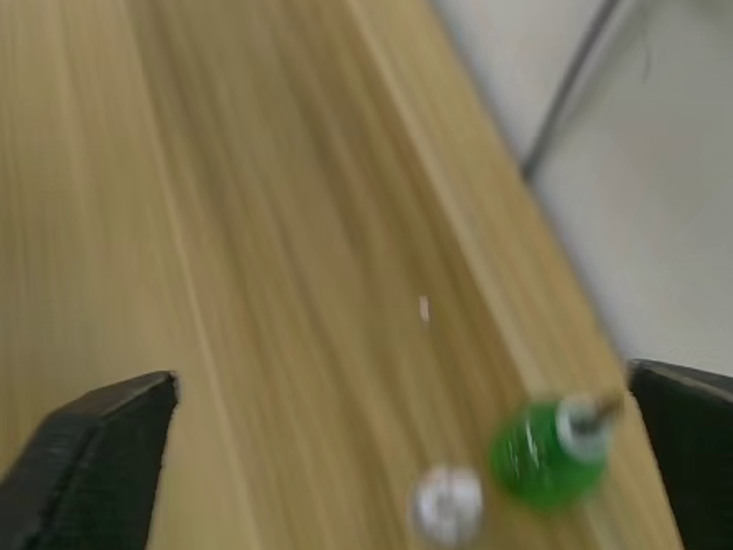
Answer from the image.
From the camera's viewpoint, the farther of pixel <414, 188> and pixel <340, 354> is pixel <414, 188>.
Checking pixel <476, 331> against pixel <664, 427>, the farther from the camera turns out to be pixel <476, 331>.
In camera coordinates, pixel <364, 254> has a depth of 38.2 cm.
